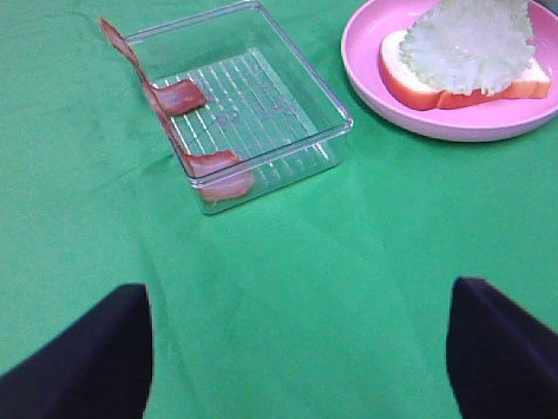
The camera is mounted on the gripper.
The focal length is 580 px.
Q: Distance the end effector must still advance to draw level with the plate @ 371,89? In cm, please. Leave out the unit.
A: 41.1
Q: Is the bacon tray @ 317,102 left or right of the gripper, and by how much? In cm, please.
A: right by 2.2
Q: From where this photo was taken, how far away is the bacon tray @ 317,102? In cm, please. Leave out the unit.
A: 48.2
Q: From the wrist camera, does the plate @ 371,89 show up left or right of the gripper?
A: right
